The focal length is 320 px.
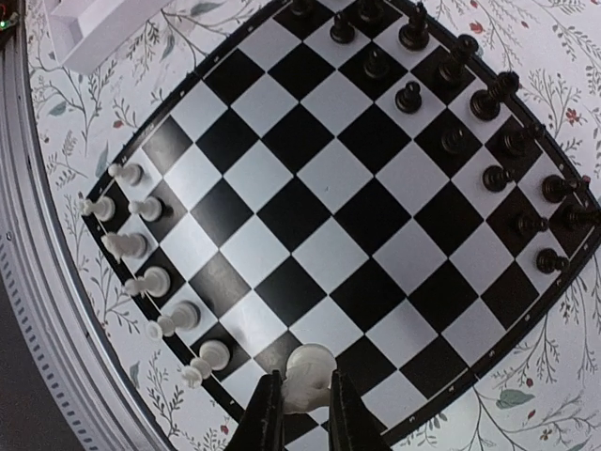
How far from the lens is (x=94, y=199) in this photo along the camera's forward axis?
0.682 ft

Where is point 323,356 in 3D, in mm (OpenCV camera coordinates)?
(7, 45, 102)

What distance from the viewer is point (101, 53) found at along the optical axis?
0.722 ft

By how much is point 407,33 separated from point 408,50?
11mm

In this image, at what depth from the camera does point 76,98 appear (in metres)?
0.236

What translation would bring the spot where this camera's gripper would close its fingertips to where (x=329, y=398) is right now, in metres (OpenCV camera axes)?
(0.007, -0.001, -0.009)

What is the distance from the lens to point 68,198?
0.233 metres

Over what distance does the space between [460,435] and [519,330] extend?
0.092 metres

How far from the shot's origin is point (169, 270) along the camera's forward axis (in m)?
0.195

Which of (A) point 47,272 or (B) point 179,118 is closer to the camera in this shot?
(B) point 179,118

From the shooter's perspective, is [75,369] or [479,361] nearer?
[479,361]

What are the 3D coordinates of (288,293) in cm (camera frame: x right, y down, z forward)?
(-0.8, 4.1, 18.2)

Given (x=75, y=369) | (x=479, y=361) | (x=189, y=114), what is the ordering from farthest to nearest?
(x=75, y=369) > (x=189, y=114) > (x=479, y=361)

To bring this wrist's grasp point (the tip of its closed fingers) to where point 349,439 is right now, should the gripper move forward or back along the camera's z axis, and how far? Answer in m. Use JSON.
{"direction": "back", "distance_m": 0.035}

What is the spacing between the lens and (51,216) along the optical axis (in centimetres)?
23.8

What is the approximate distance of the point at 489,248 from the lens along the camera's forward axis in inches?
6.46

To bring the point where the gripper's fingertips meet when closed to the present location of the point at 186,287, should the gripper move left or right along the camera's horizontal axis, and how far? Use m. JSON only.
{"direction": "left", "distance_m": 0.075}

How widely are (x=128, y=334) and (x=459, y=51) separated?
11.70 inches

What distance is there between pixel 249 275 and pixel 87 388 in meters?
0.216

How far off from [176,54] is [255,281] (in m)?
0.187

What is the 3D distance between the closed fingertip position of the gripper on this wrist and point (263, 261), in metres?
0.099

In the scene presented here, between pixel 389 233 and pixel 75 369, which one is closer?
pixel 389 233

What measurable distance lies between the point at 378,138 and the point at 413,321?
107 millimetres

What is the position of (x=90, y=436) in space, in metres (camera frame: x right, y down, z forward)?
(-0.218, 0.220, 0.229)

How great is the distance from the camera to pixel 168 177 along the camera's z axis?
0.197m

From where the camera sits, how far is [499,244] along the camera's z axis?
16.3 cm

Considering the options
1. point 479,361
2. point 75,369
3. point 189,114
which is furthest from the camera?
point 75,369
